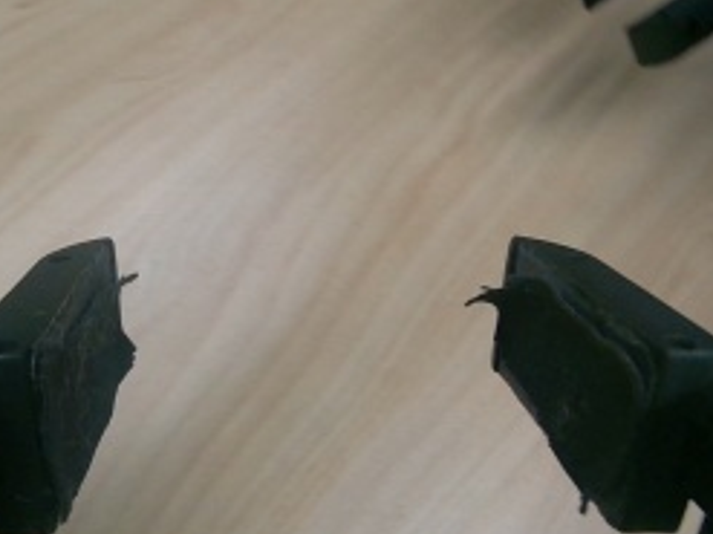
(1) Estimate how far from the lens the spot at x=671, y=492 is.
[A] 1 inch
[B] 2 inches
[C] 3 inches
[D] 6 inches
Solution: C
(2) is the spot at x=590, y=434 further away than 8 inches from cam
[A] Yes
[B] No
Solution: B
(3) Can you tell how far the spot at x=434, y=1 is from the camera?
[A] 7 inches
[B] 14 inches
Solution: B
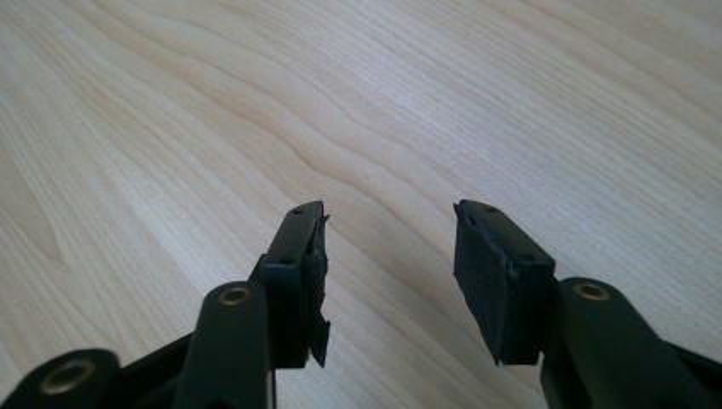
(4) Estimate how far from the lens the spot at x=571, y=215 is.
[A] 1 inch
[B] 5 inches
[C] 3 inches
Solution: B
(5) is the spot at x=246, y=176 further away than 20 inches from cam
[A] Yes
[B] No
Solution: B
(6) Can you tell how far the spot at x=189, y=236 is from the camera?
[A] 13 inches
[B] 6 inches
Solution: B
